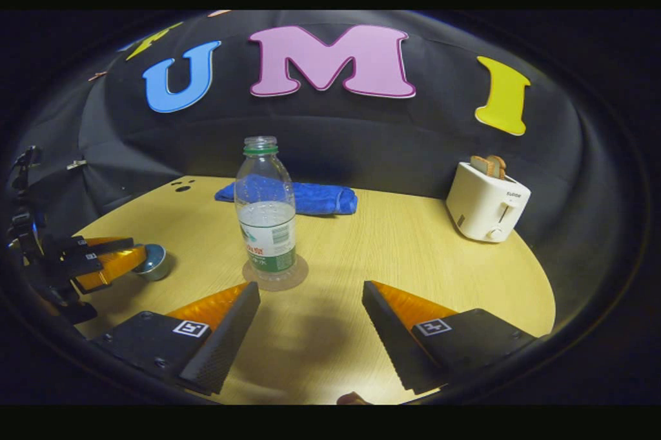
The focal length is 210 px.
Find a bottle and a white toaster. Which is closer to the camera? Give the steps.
Bottle: pixel (264, 195), depth ~ 20.2 cm
White toaster: pixel (485, 206), depth ~ 31.2 cm
Depths: 20.2 < 31.2
Answer: bottle
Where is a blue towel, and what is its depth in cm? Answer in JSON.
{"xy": [322, 200], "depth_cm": 44.9}
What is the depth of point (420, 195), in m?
0.554
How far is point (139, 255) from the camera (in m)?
0.227
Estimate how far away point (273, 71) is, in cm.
37.7
